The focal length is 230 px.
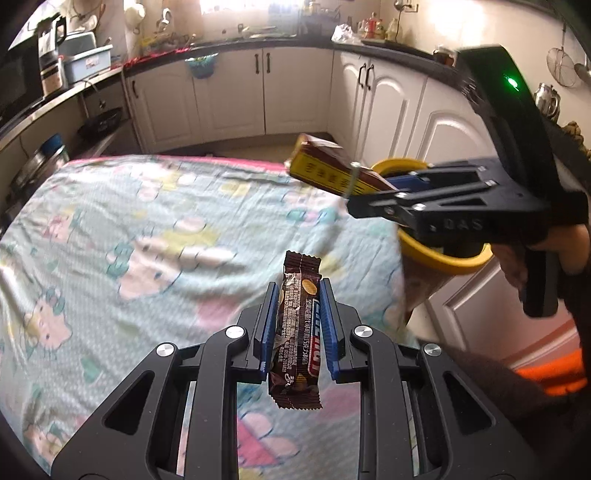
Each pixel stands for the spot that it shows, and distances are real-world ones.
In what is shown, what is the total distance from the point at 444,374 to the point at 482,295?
589mm

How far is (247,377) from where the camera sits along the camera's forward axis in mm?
64

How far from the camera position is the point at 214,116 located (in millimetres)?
1196

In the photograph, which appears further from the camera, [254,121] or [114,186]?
[254,121]

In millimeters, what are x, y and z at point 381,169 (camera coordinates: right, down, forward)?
(161, -131, 393)

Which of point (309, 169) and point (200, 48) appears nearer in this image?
point (309, 169)

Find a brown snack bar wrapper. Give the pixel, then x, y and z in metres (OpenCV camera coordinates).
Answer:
[298, 325], at (0.001, 0.039, 0.099)

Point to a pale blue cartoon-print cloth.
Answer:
(129, 240)

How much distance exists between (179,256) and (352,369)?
7.28 inches

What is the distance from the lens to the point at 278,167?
0.295 meters

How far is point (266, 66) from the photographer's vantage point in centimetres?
101.7

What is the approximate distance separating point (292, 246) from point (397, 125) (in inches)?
28.97

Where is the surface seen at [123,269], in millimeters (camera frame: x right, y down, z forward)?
(-172, 31, 180)

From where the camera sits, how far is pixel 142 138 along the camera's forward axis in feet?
3.790

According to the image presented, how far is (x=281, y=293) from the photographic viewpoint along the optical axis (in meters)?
0.113

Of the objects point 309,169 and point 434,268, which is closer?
point 309,169

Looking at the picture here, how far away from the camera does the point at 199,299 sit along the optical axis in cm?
17.1

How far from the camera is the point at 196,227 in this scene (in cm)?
22.2

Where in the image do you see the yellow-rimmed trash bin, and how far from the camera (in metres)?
(436, 259), 0.262 metres

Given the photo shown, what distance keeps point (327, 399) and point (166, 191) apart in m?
0.285
